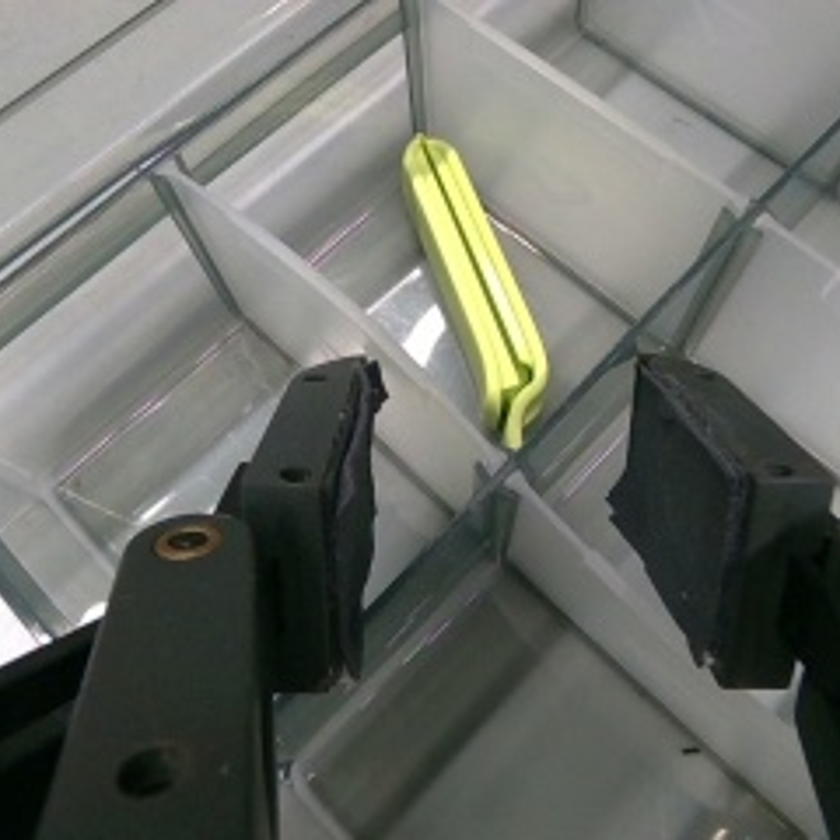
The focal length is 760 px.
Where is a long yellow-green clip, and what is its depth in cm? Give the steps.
Location: (491, 316)
Endpoints: (441, 300), (511, 275)
Apparent size = √((511 − 441)² + (300 − 275)²) = 74 px
Physical size ≈ 1.2 cm
Depth = focal length × physical size ÷ apparent size = 760 × 1.2 ÷ 74 = 12.3 cm
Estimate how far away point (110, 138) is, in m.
0.101
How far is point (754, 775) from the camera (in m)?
0.104
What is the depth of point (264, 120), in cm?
11.4
